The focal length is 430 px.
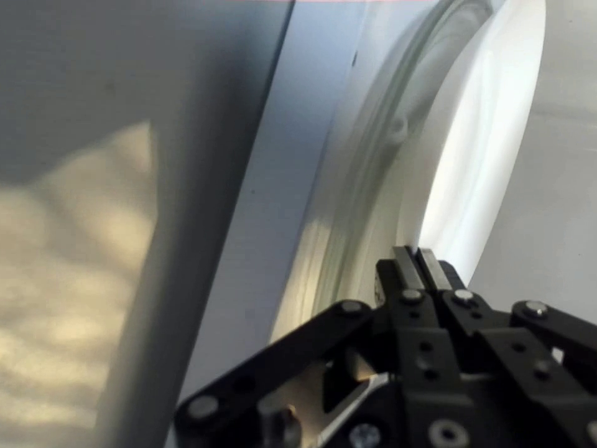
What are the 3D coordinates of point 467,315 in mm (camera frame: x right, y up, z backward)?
(46, -25, -114)

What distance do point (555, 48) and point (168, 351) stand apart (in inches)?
11.47

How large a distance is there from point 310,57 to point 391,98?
3.3 centimetres

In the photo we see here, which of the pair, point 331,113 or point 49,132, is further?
point 331,113

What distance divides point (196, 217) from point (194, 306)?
3.6 cm

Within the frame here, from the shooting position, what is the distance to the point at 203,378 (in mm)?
144

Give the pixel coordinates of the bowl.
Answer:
[483,168]

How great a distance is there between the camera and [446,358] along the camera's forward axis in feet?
0.291

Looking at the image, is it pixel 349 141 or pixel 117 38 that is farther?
pixel 349 141

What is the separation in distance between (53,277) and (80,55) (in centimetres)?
5.6

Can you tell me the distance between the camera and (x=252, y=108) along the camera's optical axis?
0.534 feet

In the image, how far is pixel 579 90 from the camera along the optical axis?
0.296 m

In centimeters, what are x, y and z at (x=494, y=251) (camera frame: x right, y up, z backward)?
(16.9, -2.4, -35.6)

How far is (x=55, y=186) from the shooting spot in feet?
0.356

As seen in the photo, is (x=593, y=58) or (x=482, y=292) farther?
(x=482, y=292)

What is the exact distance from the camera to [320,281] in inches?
5.87

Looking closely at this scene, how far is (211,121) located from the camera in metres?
0.147

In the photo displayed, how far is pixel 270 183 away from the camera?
14.2 cm
